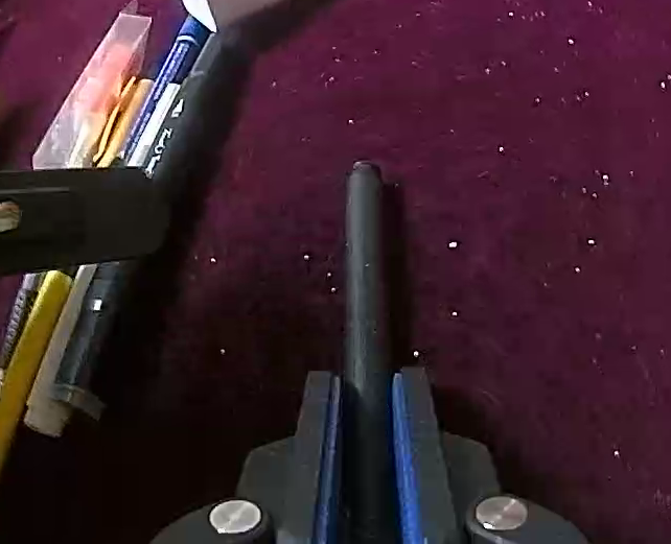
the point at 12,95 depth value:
0.323 metres
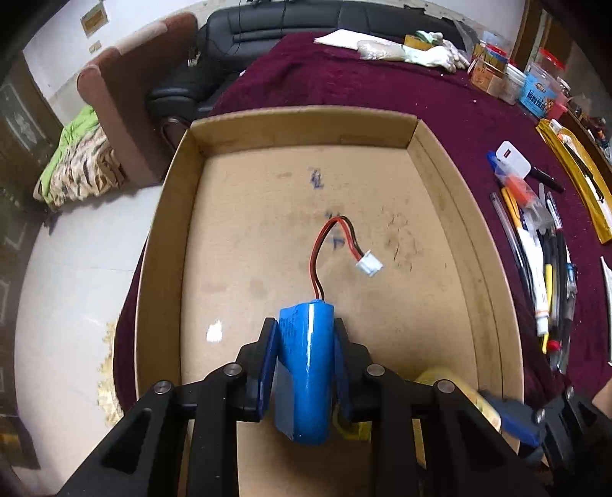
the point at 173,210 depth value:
0.144 metres
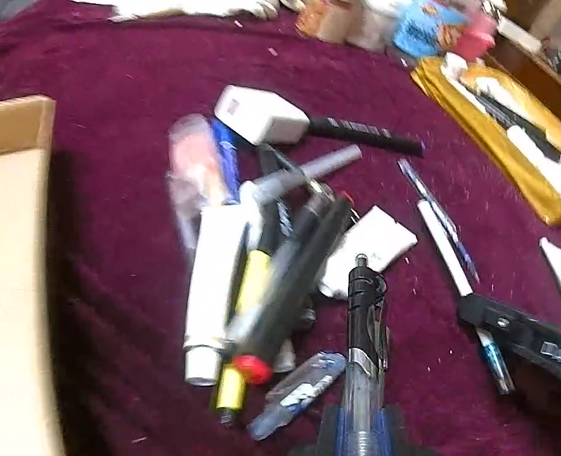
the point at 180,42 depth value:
0.434 metres
